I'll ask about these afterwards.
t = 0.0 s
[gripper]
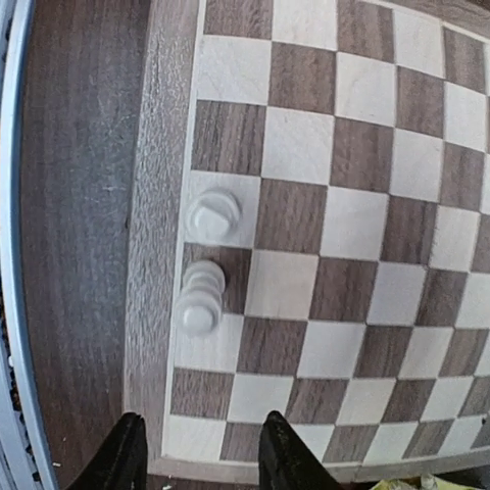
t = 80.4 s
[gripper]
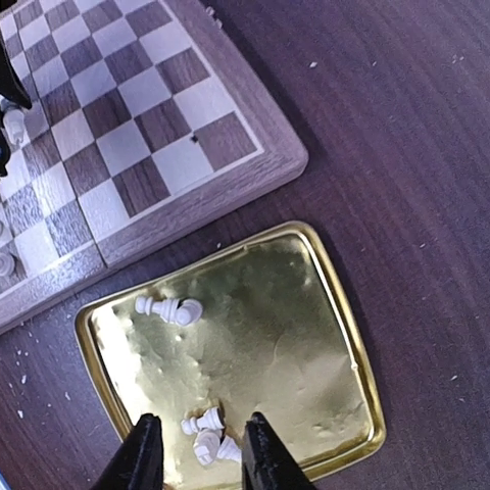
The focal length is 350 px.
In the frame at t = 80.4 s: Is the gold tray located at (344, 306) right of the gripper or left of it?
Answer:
right
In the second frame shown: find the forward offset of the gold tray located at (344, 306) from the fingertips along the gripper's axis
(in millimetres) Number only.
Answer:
115
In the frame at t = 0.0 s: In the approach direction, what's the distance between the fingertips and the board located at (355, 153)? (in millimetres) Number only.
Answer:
77
